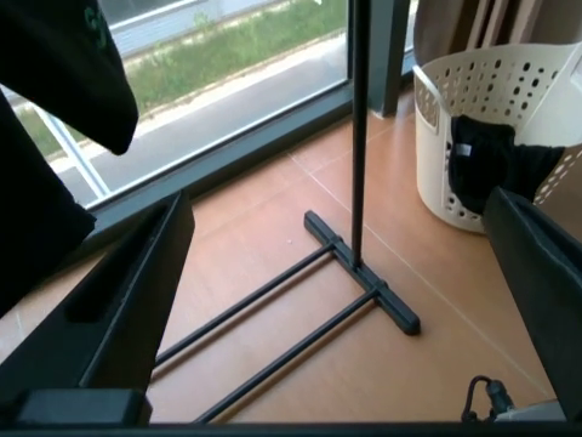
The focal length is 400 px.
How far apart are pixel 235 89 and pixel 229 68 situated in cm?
5.8

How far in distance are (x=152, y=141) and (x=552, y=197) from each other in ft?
3.583

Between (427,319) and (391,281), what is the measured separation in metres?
0.120

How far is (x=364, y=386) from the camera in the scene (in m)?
0.767

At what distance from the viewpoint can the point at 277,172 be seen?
1157 millimetres

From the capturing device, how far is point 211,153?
117.2 centimetres

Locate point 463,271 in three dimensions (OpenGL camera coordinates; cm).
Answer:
(40.6, -12.4, -90.5)

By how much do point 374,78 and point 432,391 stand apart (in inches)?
36.06

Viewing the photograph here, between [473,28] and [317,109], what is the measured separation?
1.723ft

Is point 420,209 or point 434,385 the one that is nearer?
point 434,385

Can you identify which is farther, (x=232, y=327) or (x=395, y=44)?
(x=395, y=44)

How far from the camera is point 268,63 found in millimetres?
1135

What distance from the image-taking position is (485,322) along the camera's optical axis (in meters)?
0.827

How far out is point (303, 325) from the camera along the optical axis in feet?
2.786

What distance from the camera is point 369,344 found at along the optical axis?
819mm

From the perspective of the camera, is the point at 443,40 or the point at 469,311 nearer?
the point at 469,311

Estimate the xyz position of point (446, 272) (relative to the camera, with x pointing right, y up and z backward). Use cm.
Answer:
(36.7, -12.7, -91.0)

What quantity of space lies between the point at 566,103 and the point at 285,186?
2.377 feet

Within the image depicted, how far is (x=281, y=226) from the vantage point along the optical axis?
1022mm

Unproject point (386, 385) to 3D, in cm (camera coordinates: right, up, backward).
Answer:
(18.8, -32.8, -76.5)

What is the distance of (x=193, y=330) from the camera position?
2.827ft
